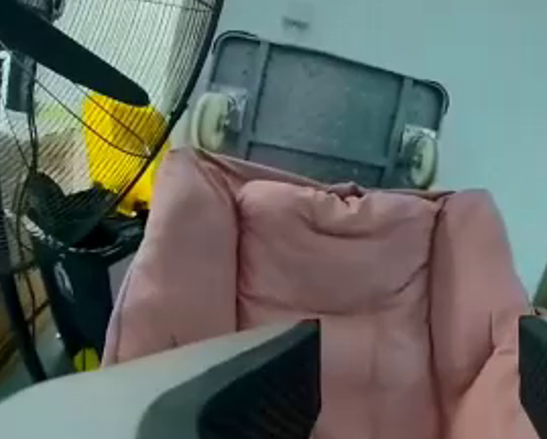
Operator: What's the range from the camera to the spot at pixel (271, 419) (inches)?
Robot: 3.2 inches.
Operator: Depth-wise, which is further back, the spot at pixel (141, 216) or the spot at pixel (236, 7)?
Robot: The spot at pixel (141, 216).
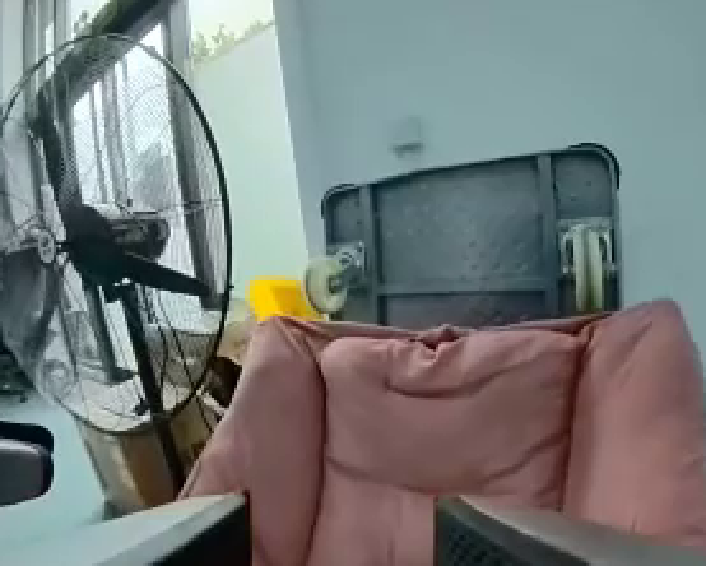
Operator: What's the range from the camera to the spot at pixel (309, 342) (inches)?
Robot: 25.0 inches.
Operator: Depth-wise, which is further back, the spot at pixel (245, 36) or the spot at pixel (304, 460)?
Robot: The spot at pixel (245, 36).
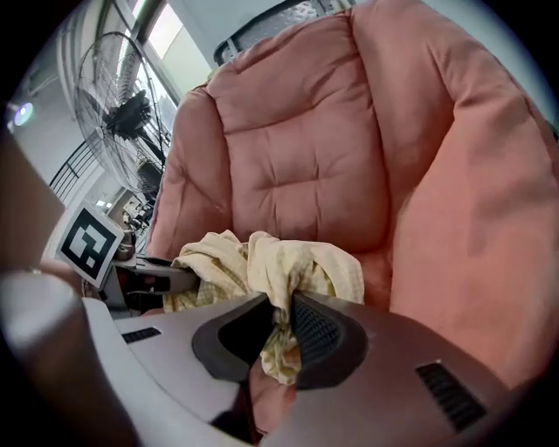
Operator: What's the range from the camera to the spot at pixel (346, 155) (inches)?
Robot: 7.3 inches.
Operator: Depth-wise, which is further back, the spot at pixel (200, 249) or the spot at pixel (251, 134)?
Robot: The spot at pixel (251, 134).
